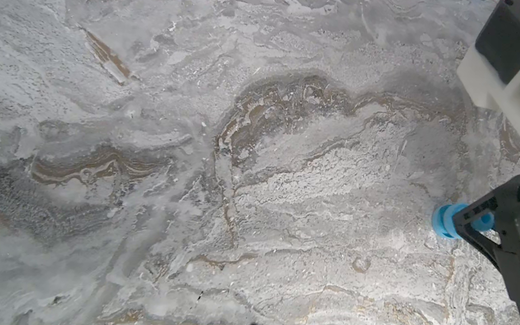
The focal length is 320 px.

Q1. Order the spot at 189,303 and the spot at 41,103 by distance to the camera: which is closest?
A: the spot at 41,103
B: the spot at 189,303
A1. B

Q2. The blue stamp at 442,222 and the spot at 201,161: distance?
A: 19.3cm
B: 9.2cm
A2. A

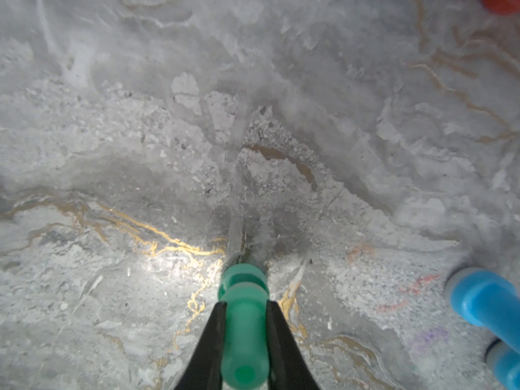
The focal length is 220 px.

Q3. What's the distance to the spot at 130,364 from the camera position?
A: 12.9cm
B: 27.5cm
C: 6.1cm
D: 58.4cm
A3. A

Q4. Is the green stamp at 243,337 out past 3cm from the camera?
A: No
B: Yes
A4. B

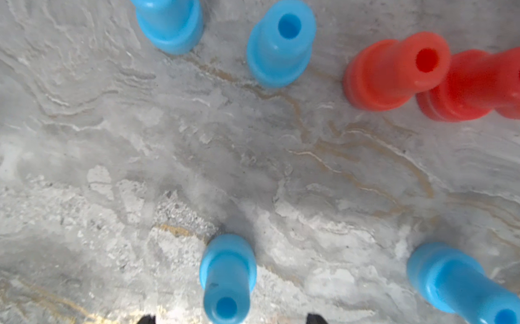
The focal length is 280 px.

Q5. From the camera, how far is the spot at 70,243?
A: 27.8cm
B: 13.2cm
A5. B

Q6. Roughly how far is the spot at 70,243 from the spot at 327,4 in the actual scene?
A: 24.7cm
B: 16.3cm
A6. B

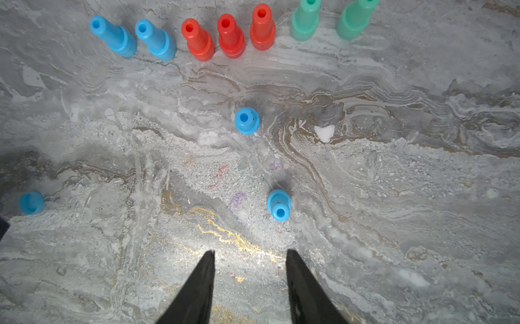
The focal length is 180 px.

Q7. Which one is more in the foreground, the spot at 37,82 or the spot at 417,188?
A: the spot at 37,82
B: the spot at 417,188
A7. B

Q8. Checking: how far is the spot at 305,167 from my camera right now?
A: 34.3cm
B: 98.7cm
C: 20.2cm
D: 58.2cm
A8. C

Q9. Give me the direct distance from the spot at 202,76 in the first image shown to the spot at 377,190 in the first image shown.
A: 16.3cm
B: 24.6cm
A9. A

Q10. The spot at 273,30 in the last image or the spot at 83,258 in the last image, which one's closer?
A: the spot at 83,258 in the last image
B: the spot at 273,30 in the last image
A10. B

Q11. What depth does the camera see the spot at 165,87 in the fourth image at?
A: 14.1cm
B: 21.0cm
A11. B

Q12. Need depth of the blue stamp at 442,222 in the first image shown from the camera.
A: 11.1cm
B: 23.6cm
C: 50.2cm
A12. B

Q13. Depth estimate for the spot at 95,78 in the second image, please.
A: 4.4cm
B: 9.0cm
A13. B

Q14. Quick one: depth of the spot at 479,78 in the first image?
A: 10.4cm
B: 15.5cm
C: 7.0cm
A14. B

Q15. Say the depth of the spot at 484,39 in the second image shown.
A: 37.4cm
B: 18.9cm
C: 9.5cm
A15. C

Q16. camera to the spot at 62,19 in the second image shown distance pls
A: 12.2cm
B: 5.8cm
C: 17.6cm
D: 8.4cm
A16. D

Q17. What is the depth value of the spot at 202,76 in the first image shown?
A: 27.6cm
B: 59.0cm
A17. A

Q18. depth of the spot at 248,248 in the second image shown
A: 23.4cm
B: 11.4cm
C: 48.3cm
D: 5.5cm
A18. B

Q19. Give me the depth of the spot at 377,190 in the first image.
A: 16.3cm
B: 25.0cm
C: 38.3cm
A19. B

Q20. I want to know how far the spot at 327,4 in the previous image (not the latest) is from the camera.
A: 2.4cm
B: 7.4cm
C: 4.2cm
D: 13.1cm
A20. D

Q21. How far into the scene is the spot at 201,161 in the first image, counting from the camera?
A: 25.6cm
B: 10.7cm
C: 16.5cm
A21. A

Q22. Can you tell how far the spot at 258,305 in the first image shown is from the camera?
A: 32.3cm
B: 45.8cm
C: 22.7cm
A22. C

